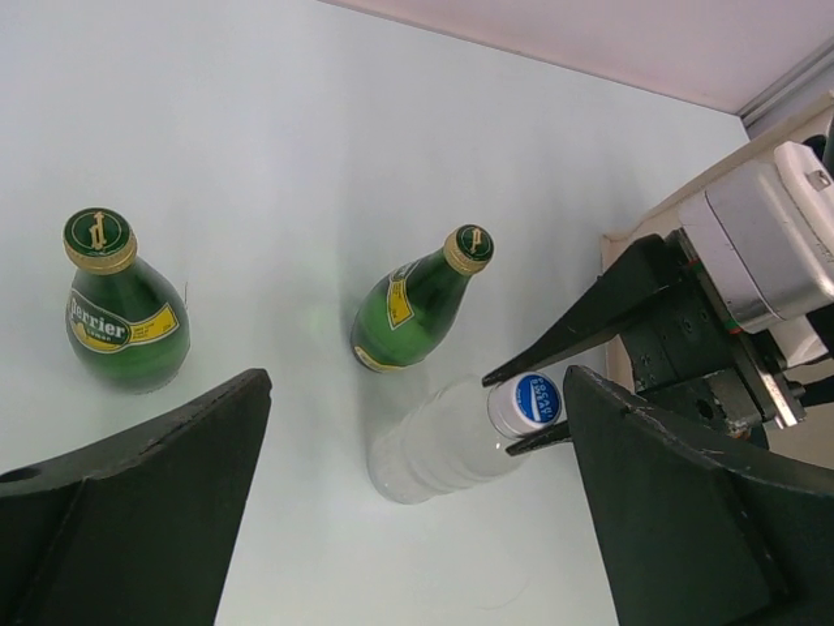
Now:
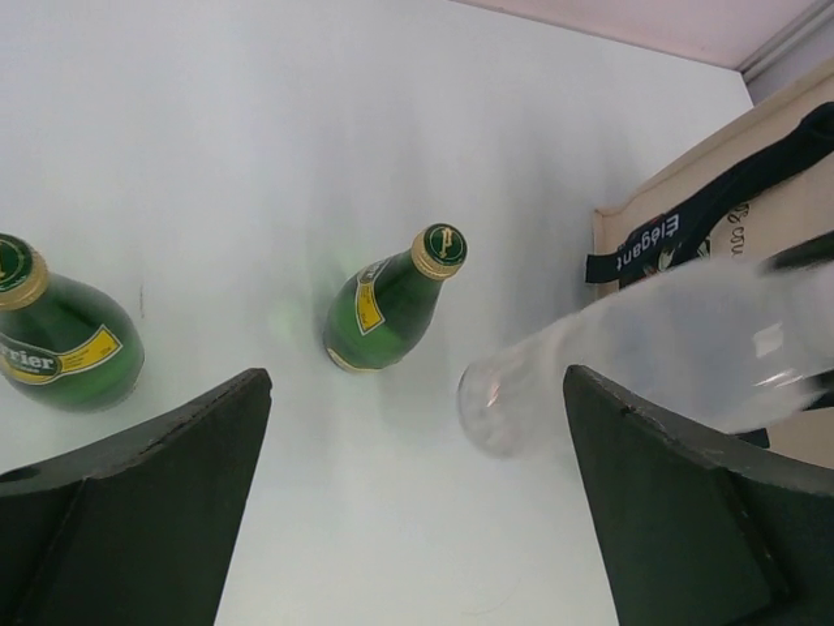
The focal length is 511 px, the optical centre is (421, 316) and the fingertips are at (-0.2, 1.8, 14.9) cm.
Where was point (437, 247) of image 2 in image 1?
[468, 244]
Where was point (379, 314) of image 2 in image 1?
[409, 309]
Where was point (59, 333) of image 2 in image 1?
[132, 304]
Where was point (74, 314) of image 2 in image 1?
[146, 290]
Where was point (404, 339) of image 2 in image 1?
[430, 335]
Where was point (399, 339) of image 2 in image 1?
[425, 335]
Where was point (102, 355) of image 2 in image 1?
[163, 330]
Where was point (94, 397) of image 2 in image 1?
[148, 374]
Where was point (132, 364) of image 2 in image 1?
[182, 346]
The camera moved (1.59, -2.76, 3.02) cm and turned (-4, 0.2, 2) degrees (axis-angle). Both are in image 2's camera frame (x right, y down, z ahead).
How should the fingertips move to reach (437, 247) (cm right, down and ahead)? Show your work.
In image 1: (468, 244)
Lens distortion: small
With the camera's turn undone = (468, 244) rotated by (4, -0.2, -2) degrees = (464, 206)
Shift in y = 206 - 247 = -41 px
Pixels from centre = 206 - 316 = -110 px
Depth = (focal length · move down - pixels from centre · move ahead) / shift = (511 · (-2.76) - (-110) · 3.02) / (-41) = (-1410.36 - (-332.2)) / (-41) = -1078.16 / (-41) = 26.3 cm
Right of the camera = (x - centre x) · depth / focal length = (437 - 421) · 26.3 / 511 = 0.8 cm
Down from the camera = (y - centre y) · depth / focal length = (247 - 316) · 26.3 / 511 = -3.6 cm
From the fingertips = (right, down, depth) - fingertips = (0.8, -3.6, 26.3) - (-0.2, 1.8, 14.9) = (1.0, -5.4, 11.4) cm
Between the fingers? no
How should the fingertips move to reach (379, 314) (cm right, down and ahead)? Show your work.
In image 1: (409, 309)
Lens distortion: small
With the camera's turn undone = (409, 309) rotated by (4, -0.2, -2) degrees = (406, 274)
Shift in y = 274 - 314 = -40 px
Pixels from centre = 274 - 316 = -42 px
Depth = (focal length · move down - pixels from centre · move ahead) / shift = (511 · (-2.76) - (-42) · 3.02) / (-40) = (-1410.36 - (-126.84)) / (-40) = -1283.52 / (-40) = 32.1 cm
Right of the camera = (x - centre x) · depth / focal length = (379 - 421) · 32.1 / 511 = -2.6 cm
Down from the camera = (y - centre y) · depth / focal length = (314 - 316) · 32.1 / 511 = -0.1 cm
From the fingertips = (right, down, depth) - fingertips = (-2.6, -0.1, 32.1) - (-0.2, 1.8, 14.9) = (-2.4, -1.9, 17.2) cm
Between the fingers? no
